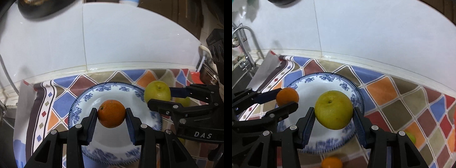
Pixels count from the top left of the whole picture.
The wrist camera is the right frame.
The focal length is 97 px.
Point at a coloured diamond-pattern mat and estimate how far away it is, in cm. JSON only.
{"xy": [402, 101], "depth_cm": 20.6}
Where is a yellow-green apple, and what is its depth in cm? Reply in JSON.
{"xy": [333, 109], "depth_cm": 9.8}
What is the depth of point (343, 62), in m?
0.263
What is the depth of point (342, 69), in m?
0.259
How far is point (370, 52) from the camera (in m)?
0.223
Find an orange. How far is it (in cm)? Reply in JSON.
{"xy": [287, 96], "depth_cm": 14.0}
